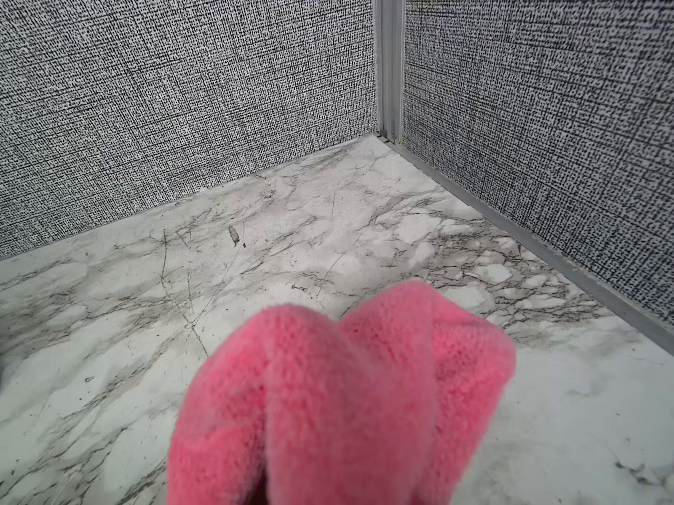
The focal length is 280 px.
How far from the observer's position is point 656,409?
0.199 m

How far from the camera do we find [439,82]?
0.446 m

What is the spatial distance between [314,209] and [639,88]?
336 mm

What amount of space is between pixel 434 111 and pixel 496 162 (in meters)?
0.142

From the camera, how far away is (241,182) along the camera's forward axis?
50.0 cm

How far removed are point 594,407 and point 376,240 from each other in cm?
22.0

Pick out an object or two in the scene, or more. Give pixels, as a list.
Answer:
- pink cloth (344, 394)

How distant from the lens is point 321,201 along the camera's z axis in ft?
1.374

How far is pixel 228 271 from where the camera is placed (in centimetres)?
34.3

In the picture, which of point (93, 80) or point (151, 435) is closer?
point (151, 435)

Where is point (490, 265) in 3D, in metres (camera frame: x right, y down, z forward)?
(0.156, 0.012, 0.297)

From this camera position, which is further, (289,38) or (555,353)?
(289,38)

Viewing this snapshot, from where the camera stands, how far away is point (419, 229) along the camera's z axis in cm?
34.8

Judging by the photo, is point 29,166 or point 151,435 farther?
point 29,166

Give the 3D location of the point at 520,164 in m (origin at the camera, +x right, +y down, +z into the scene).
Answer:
(0.233, -0.105, 0.370)

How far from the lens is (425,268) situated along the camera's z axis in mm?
306

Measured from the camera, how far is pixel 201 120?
1.414 feet

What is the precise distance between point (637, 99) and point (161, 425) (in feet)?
1.566
